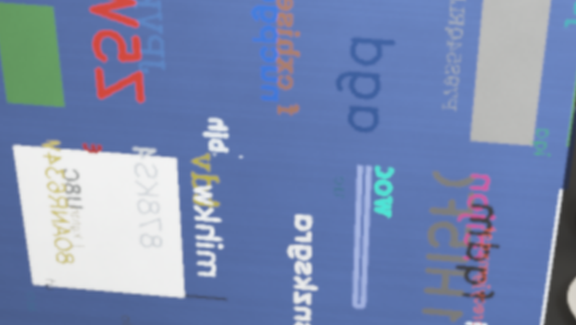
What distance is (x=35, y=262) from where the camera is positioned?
30.9 cm

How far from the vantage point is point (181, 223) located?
0.295 meters

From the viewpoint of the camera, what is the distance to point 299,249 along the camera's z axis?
292 millimetres

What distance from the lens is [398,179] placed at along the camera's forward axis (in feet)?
0.910

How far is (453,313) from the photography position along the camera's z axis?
0.958 feet

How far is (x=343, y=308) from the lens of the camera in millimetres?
298

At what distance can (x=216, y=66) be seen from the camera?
273mm
